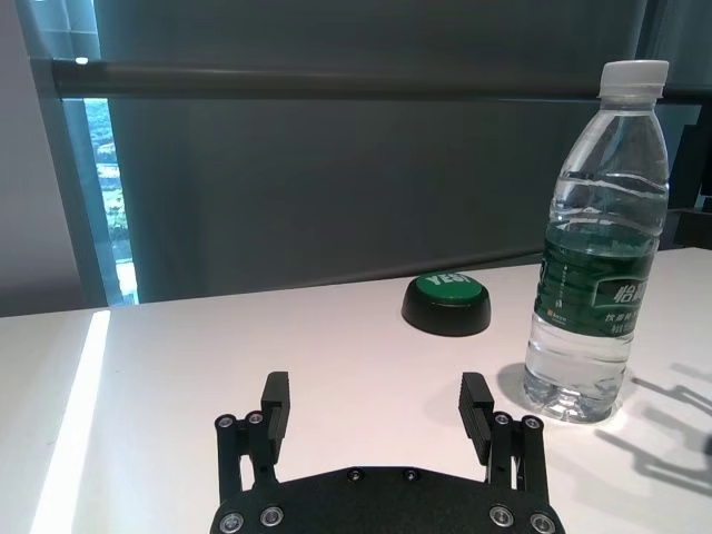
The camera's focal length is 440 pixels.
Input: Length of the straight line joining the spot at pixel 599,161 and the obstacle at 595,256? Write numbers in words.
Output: Five centimetres.
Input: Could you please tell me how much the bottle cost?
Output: Sorry, I can't tell from the photo.
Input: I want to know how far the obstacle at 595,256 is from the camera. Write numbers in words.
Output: Twenty-five centimetres.
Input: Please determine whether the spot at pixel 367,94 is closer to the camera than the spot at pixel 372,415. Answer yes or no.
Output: No.
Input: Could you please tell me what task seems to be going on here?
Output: The open gripper may be about to reach for something on the table, though the exact task isn't clear.
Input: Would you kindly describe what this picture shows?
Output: An open black gripper faces a white table holding a clear plastic bottle with a green label and a round black and green button marked "YES", with dark blinds behind.
